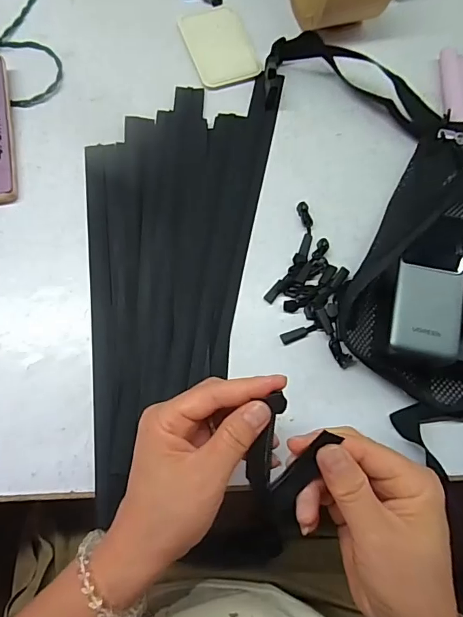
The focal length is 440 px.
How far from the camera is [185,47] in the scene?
47.3 centimetres

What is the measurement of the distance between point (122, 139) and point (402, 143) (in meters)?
0.28

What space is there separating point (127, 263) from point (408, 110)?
1.058 feet

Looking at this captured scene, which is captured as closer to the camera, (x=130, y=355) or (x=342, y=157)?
(x=130, y=355)

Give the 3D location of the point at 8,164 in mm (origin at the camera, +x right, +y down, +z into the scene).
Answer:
(-218, -140, 409)

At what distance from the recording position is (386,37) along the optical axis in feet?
1.66

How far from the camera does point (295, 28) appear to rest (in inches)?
19.36

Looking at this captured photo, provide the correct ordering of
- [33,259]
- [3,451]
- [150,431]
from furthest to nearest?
1. [33,259]
2. [3,451]
3. [150,431]

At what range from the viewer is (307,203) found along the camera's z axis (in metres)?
0.44

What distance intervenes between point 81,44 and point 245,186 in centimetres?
25.1

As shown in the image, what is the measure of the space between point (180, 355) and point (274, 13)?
40.6 centimetres

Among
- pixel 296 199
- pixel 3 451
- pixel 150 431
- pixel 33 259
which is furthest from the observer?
pixel 296 199

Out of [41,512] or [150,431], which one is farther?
[41,512]

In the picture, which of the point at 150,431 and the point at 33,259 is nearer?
the point at 150,431

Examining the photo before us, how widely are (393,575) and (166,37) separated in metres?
0.53

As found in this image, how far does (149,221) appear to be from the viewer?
1.332 feet

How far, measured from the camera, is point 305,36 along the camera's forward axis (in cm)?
46.1

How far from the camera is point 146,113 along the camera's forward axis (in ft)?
1.46

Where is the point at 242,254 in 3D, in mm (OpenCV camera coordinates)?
(9, -51, 417)

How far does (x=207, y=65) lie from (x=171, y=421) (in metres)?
0.39

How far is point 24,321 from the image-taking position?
1.239ft

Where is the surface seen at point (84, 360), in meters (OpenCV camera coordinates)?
(-0.129, 0.045, 0.375)

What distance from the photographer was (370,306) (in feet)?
1.35
